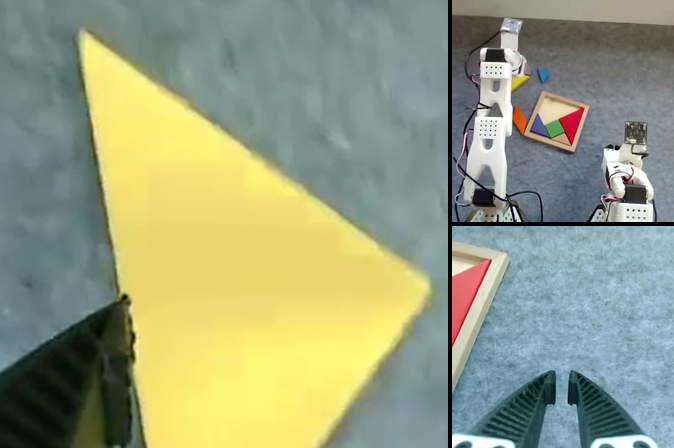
(1) Depth of the yellow triangle at pixel [221, 296] from the viewer?
Solution: The yellow triangle at pixel [221, 296] appears at a camera distance of 15.2 cm.
(2) Please report the distance between the lens and pixel [98, 320].
Solution: The distance from the camera to pixel [98, 320] is 12.3 cm.
(3) Straight-line distance, pixel [367, 165] to the yellow triangle at pixel [221, 296]?
Solution: The real-world distance between pixel [367, 165] and the yellow triangle at pixel [221, 296] is approximately 3.3 cm.
(4) Find out if pixel [403, 76] is farther than 7 cm from the camera
(Y/N)
Solution: Y
